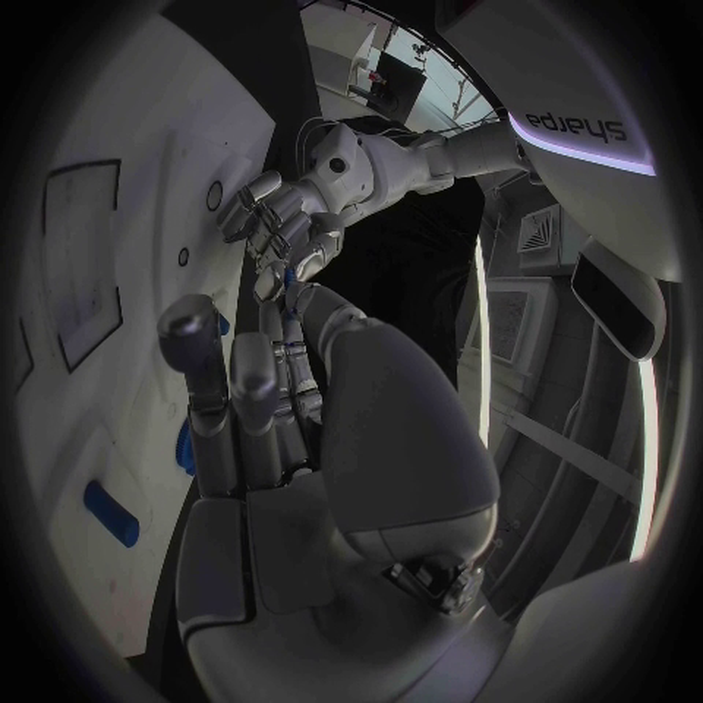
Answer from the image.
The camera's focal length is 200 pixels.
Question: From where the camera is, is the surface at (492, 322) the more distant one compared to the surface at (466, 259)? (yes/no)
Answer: yes

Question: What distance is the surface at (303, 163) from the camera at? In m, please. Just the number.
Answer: 0.33

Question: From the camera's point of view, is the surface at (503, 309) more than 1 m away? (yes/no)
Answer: yes

